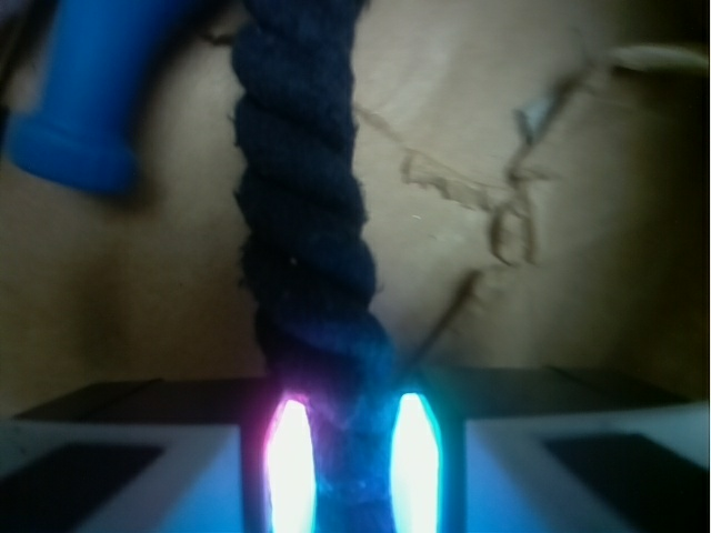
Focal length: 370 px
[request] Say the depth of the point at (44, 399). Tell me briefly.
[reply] Maybe 7.7 centimetres.
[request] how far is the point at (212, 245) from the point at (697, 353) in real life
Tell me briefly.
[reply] Just about 13.1 centimetres.
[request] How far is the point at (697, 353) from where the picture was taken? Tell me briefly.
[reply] Estimated at 9.1 centimetres.
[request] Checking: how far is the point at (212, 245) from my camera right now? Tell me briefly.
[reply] I'd say 7.7 centimetres.
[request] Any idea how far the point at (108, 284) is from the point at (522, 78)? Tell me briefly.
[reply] 10.0 centimetres
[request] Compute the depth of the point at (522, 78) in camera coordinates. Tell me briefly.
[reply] The camera is 7.8 centimetres from the point at (522, 78).
